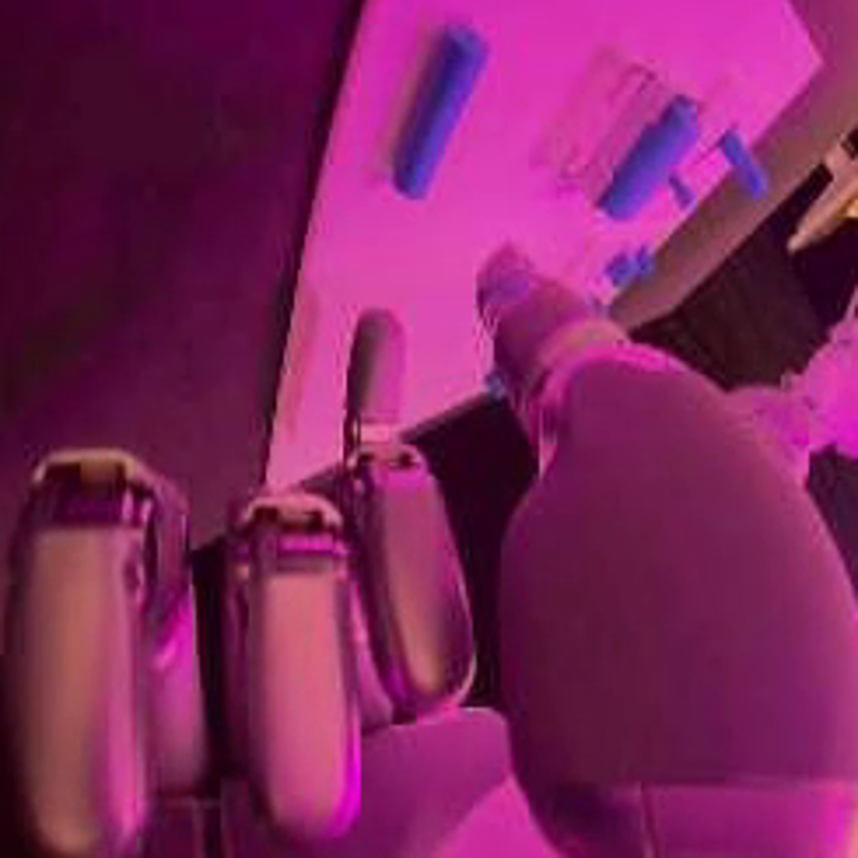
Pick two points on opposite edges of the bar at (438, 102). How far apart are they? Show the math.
True span: about 4.7 cm
Edges: (402, 186), (470, 32)
Apparent span = sqrt((470 - 402)^2 + (186 - 32)^2) = 168 px
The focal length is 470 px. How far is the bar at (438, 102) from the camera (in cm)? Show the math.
Depth = focal length * true span / apparent span = 470 * 4.7 / 168 = 13.1 cm
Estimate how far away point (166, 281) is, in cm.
14.4
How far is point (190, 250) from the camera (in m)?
0.141
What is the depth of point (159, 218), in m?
0.123
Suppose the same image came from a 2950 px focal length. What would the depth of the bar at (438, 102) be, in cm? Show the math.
Depth = focal length * true span / apparent span = 2950 * 4.7 / 168 = 82.5 cm
